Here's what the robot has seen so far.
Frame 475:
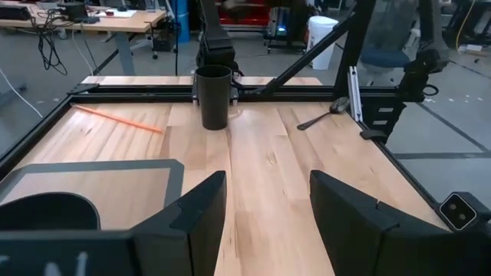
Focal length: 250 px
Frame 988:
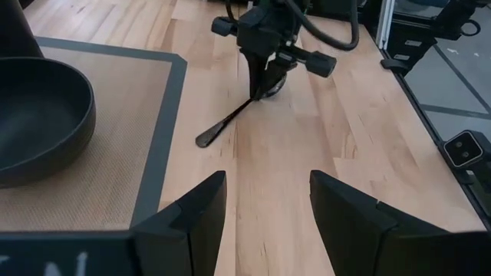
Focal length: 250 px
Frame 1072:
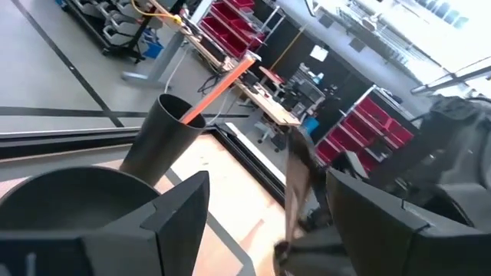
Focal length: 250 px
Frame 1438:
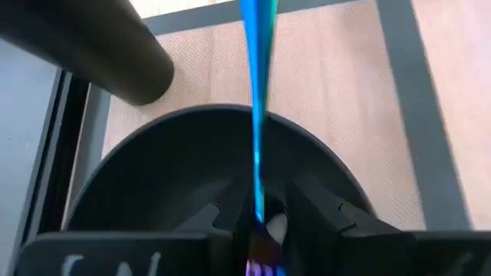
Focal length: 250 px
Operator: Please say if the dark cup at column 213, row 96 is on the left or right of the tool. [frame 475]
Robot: left
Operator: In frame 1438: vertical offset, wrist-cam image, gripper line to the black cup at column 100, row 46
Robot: 0.058 m up
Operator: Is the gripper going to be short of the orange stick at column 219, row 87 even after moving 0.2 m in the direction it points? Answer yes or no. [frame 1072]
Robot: no
